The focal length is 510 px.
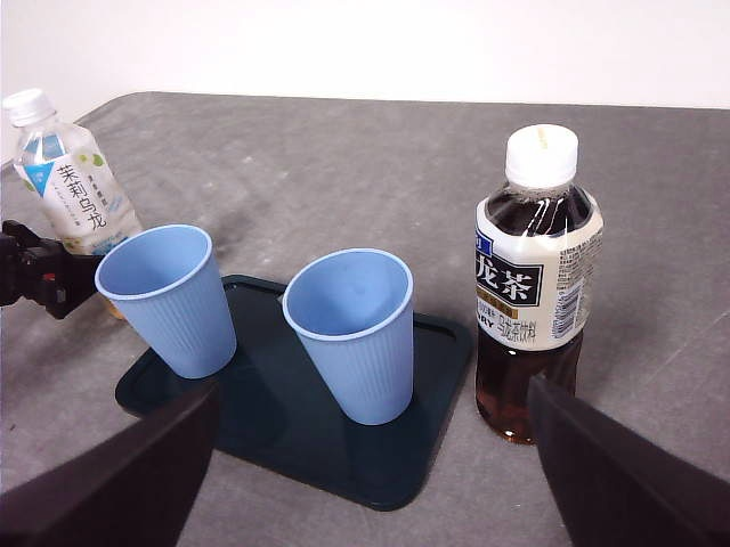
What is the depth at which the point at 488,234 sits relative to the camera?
244 mm

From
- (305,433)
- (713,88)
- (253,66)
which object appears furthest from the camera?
(253,66)

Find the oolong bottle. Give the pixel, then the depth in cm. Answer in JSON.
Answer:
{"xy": [536, 286], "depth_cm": 24.5}

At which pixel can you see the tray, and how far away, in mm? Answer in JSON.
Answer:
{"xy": [286, 433], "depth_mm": 371}

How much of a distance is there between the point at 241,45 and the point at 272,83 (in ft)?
0.23

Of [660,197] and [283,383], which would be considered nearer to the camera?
[283,383]

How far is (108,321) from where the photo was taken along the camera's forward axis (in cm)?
49.6

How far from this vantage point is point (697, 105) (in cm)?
62.4

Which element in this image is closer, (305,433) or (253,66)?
(305,433)

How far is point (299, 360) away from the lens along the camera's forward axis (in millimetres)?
422

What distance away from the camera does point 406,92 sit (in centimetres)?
76.0

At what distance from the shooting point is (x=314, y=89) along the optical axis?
815 mm

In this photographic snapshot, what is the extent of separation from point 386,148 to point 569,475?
604mm

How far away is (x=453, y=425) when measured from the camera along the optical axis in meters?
0.36

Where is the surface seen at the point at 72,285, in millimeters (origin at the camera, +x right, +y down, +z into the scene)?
(-253, 11, 434)

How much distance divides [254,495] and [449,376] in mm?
158

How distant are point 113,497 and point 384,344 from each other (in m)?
0.23

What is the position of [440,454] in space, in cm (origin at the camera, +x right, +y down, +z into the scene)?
(4.5, 12.2, 34.6)

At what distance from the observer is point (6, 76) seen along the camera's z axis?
3.454ft
